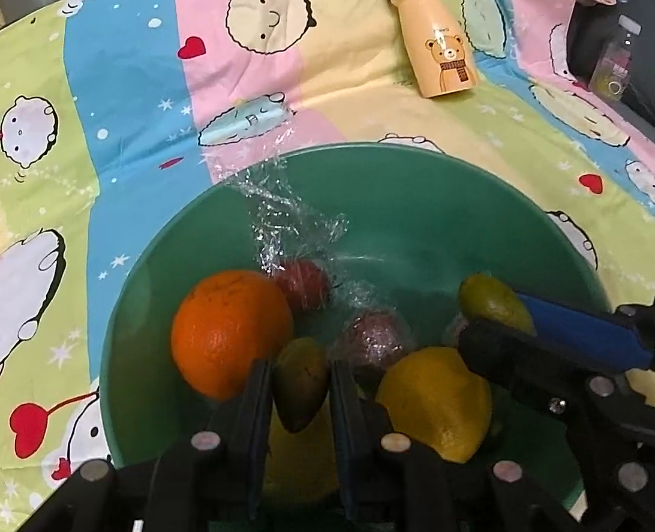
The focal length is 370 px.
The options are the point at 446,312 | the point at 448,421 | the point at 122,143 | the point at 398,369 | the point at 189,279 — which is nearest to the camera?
the point at 448,421

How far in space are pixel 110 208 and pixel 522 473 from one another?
35.0 cm

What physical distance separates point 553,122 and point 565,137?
32 millimetres

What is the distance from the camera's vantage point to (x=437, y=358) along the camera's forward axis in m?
0.146

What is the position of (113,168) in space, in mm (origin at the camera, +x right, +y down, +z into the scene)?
(-225, -106, 332)

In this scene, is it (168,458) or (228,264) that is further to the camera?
(228,264)

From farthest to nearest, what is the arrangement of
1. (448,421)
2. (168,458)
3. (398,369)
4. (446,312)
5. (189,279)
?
(446,312) → (189,279) → (398,369) → (448,421) → (168,458)

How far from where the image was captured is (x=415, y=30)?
0.319 m

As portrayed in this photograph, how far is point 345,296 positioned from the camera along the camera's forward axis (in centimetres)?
20.9

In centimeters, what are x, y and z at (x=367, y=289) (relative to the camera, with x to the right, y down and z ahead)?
(2.3, 1.4, 21.0)

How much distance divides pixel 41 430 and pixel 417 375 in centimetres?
23.5

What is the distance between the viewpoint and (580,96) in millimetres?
425

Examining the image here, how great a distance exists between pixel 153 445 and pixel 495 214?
0.610 ft

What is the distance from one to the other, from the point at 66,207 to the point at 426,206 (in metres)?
0.344

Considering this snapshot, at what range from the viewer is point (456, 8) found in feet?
1.177

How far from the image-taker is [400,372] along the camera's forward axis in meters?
0.148

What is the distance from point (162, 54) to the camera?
288 mm

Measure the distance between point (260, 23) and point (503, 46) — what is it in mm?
350

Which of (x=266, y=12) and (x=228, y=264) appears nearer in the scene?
(x=228, y=264)

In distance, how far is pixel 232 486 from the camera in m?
0.066

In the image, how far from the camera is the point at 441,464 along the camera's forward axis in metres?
0.069

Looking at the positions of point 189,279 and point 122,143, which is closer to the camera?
point 189,279

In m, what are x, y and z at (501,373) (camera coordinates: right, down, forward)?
(0.052, 0.031, 0.097)
